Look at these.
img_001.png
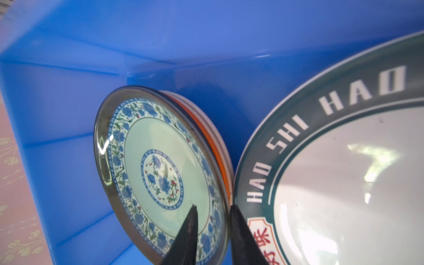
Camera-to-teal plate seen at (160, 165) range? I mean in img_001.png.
134 mm.
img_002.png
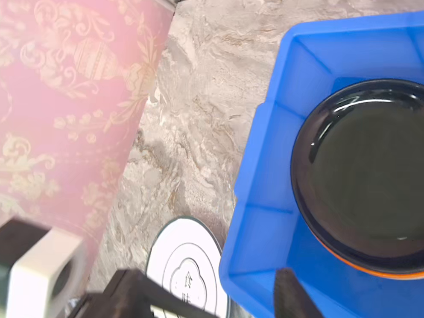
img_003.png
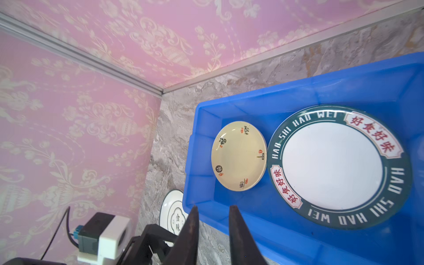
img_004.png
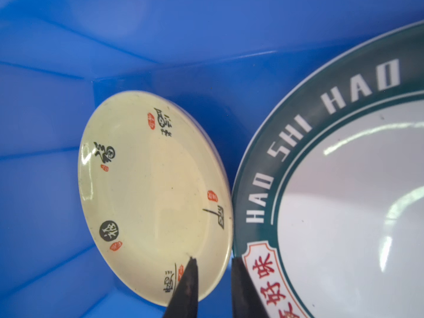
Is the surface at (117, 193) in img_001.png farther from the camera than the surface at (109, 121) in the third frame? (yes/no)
No.
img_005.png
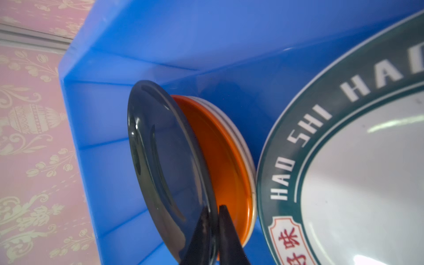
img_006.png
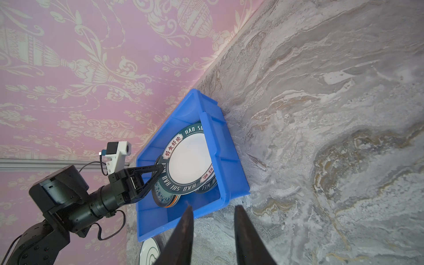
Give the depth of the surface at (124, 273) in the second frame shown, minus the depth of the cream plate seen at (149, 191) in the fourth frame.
77 mm.
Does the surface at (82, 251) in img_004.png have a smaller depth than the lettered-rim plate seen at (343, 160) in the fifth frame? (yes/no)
No.
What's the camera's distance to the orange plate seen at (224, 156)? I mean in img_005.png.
111 mm.
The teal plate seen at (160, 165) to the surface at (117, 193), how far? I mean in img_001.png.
76 mm.
